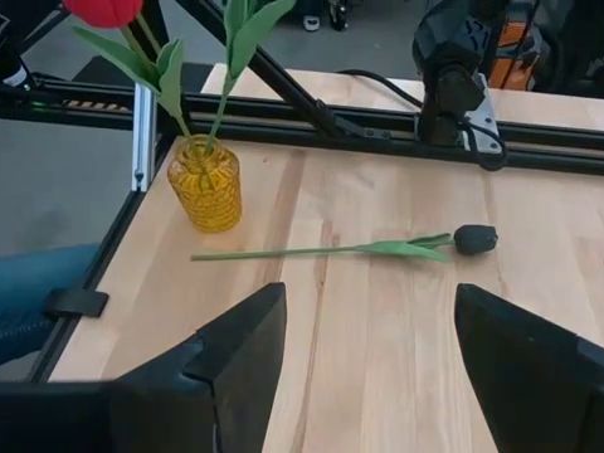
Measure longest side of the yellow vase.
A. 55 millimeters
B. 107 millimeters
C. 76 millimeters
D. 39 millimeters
B.

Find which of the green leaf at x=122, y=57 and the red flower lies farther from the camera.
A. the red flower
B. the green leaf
B.

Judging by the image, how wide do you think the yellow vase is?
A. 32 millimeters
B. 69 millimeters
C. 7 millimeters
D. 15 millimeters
B.

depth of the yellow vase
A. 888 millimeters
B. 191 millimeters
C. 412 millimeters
C.

